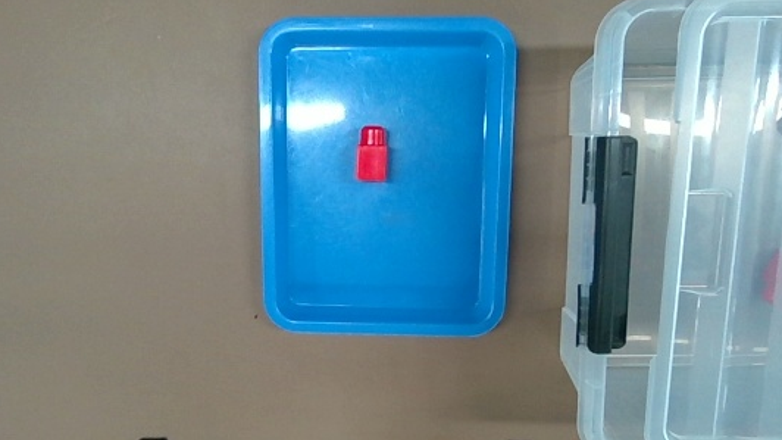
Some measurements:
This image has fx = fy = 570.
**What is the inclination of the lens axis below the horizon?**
About 84 deg

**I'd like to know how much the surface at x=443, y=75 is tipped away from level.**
About 0 deg

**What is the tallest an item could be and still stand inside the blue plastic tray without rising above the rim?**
About 0.027m

